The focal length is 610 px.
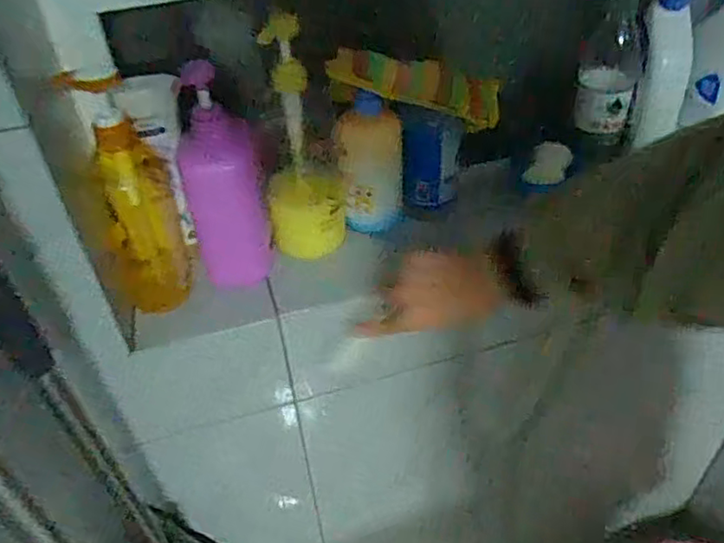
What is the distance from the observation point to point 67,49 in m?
0.557

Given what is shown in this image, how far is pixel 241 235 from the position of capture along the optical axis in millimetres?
664

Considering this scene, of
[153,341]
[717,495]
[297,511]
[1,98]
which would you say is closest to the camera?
[1,98]

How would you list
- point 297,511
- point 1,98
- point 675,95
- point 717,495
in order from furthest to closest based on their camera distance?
point 717,495
point 297,511
point 675,95
point 1,98

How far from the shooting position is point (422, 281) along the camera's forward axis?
57.8 centimetres

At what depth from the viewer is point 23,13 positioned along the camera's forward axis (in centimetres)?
52.8

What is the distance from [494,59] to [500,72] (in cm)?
2.4

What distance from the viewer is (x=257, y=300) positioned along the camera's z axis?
67.9cm

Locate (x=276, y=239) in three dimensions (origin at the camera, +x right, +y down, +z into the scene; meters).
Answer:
(-0.095, -0.036, 0.678)

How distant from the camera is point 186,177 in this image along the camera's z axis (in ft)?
2.058

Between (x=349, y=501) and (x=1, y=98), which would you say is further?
(x=349, y=501)

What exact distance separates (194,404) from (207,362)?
64 mm

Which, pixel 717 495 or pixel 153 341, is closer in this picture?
pixel 153 341

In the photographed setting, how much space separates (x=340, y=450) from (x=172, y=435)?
260 mm

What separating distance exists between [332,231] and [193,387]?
23.2 centimetres

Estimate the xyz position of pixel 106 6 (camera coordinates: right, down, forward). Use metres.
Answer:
(-0.232, -0.241, 0.542)

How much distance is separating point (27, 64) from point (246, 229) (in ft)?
0.850

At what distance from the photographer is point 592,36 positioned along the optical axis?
69.1 cm

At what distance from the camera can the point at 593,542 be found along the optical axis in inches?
50.90

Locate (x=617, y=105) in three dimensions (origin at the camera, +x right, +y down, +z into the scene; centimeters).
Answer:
(29.7, -19.4, 71.0)

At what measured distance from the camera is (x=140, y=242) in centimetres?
63.6

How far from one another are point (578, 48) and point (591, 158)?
130 mm

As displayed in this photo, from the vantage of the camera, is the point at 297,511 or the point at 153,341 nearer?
the point at 153,341
